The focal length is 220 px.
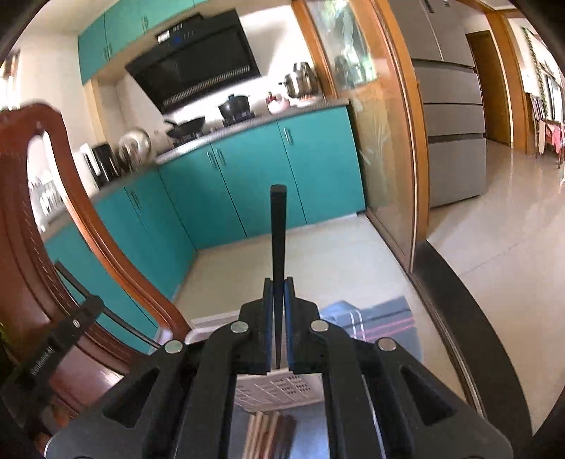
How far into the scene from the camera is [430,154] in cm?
103.7

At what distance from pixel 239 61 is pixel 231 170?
87.3 cm

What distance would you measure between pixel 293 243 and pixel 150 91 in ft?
5.311

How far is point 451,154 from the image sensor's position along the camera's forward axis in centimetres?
101.9

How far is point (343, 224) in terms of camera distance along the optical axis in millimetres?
1429

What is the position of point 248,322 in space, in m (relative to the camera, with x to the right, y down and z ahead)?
(-0.013, 0.038, 0.084)

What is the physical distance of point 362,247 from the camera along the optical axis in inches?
46.44

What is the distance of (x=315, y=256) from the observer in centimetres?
124.0

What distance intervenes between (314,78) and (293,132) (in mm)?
607

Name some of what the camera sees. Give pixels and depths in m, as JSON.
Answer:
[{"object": "striped blue cloth", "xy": [374, 317], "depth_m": 0.314}, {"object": "black chopstick", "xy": [278, 240], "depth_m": 0.099}]

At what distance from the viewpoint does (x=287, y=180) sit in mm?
1317

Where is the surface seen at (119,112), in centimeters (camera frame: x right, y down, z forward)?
(-145.5, -107.2, 135.4)

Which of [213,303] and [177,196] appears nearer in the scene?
[213,303]

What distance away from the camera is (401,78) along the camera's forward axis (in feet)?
1.618

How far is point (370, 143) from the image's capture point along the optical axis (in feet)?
3.364

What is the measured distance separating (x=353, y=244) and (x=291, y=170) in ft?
1.896

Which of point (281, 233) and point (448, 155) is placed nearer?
point (281, 233)
